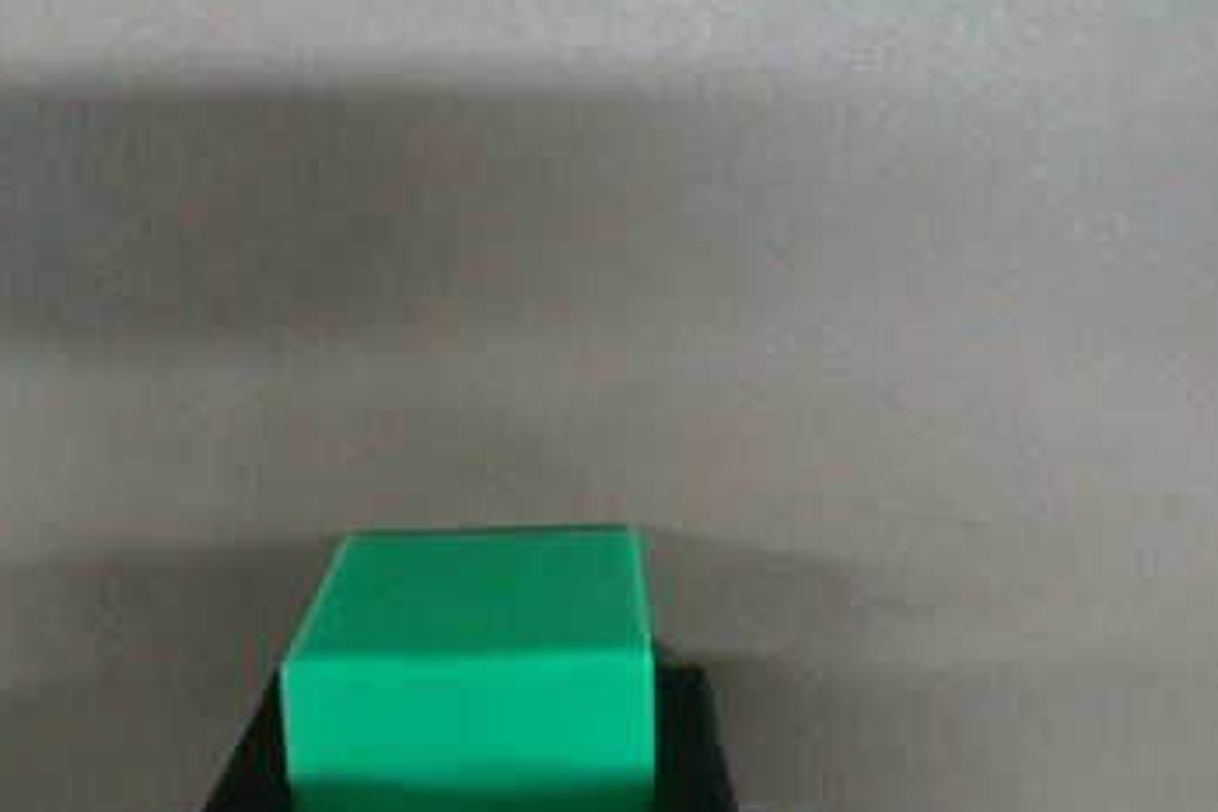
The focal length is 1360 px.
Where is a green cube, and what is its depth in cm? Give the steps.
Pixel: (474, 803)
Endpoints: (286, 768), (653, 759)
Size in pixels = √((653 - 286)² + (768 - 759)²) = 367 px
Real size ≈ 3.3 cm
Depth = focal length · real size / size in pixels = 1360 · 3.3 / 367 = 12.2 cm
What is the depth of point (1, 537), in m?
0.152
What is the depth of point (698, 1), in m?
0.144
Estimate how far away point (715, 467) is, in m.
0.152
